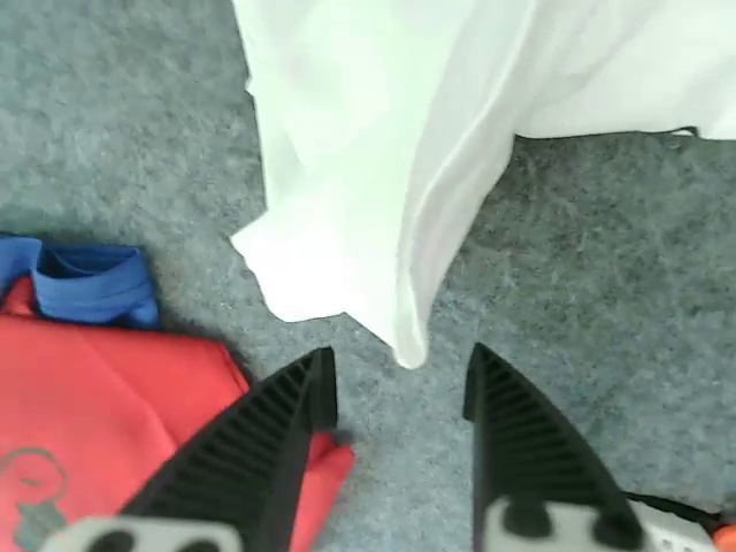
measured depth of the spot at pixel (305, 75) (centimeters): 18.1
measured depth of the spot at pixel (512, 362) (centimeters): 22.8
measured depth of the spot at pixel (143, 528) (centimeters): 7.3
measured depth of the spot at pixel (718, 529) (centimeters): 24.5
